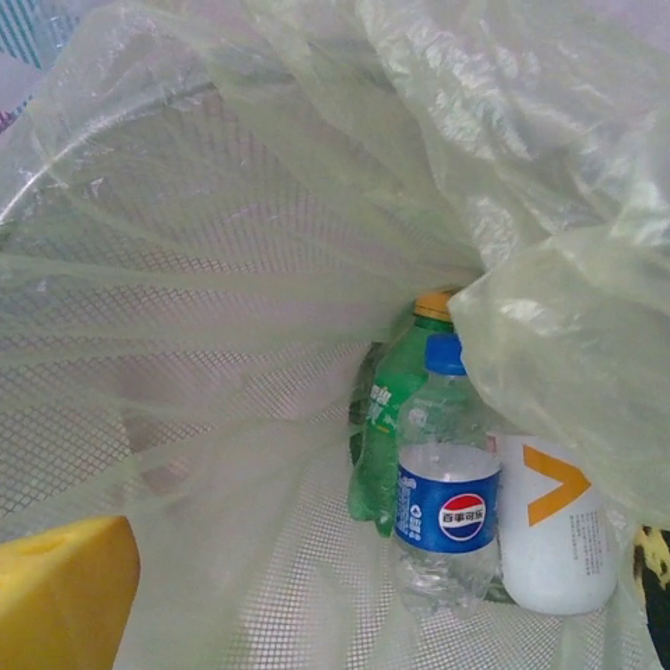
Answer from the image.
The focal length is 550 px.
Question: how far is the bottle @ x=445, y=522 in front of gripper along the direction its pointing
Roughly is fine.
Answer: About 14 cm along the axis.

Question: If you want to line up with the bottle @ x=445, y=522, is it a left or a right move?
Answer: That's right.

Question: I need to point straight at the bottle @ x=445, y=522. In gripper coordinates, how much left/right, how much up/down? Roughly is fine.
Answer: Go 3 cm to the right and 14 cm down.

